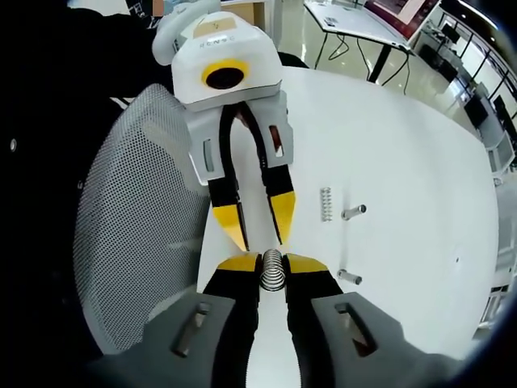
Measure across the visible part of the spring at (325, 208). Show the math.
True size ≈ 5.4 cm
Edges: (325, 187), (325, 221)
Size in pixels = 221 − 187 = 34 px
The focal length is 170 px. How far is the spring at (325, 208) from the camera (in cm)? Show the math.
Depth = focal length × true size / size in pixels = 170 × 5.4 / 34 = 27.0 cm
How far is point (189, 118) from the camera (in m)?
0.120
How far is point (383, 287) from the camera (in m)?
0.199
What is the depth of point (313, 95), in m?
0.352
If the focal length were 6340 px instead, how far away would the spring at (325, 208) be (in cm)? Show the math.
Depth = focal length × true size / size in pixels = 6340 × 5.4 / 34 = 1006.9 cm
